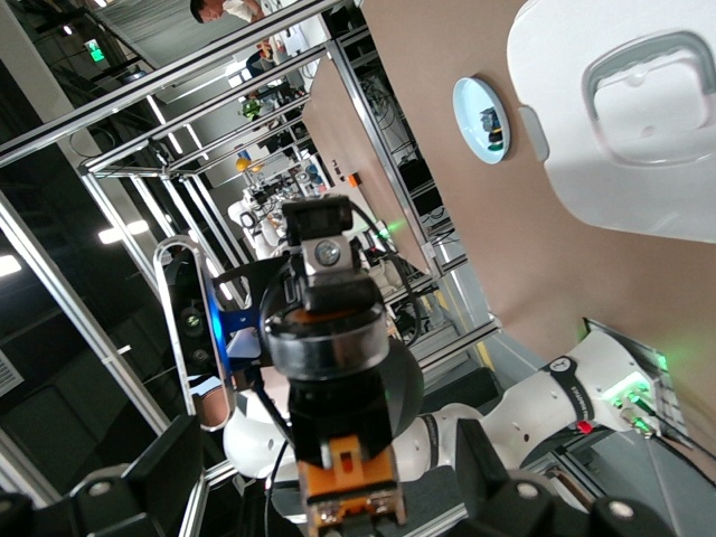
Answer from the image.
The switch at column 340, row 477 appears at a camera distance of 5.8 inches.
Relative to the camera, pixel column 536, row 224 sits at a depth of 36.3 inches.
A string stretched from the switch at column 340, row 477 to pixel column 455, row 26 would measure 35.4 inches.
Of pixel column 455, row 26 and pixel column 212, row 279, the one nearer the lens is pixel column 212, row 279.
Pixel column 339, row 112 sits 95.8 inches from the camera.
